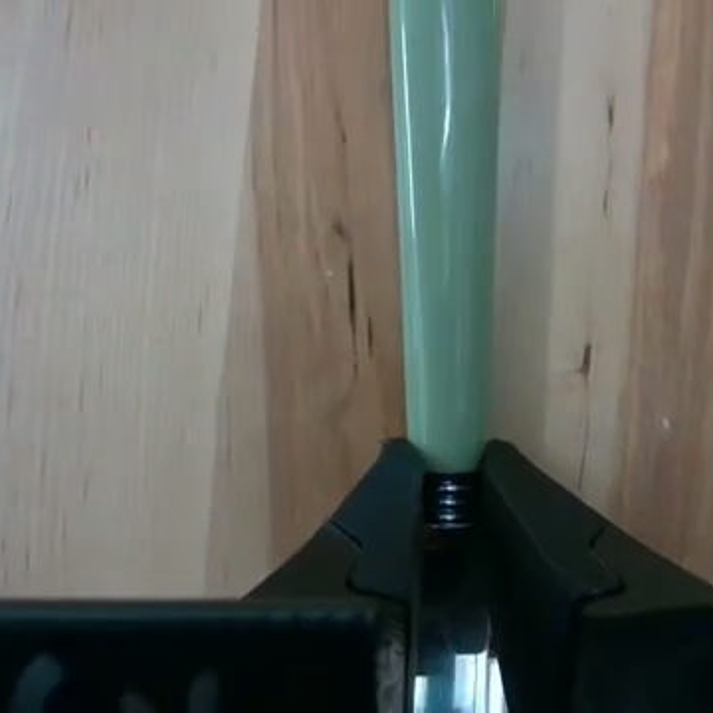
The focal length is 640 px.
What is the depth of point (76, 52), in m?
0.11
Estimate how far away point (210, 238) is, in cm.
10.5
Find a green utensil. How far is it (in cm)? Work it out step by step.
Location: (446, 220)
Opposite edges: (399, 235), (494, 235)
Apparent size = 494 − 399 = 95 px
Physical size ≈ 1.4 cm
Depth = focal length × physical size / apparent size = 640 × 1.4 / 95 = 9.4 cm
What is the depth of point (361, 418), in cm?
10.4
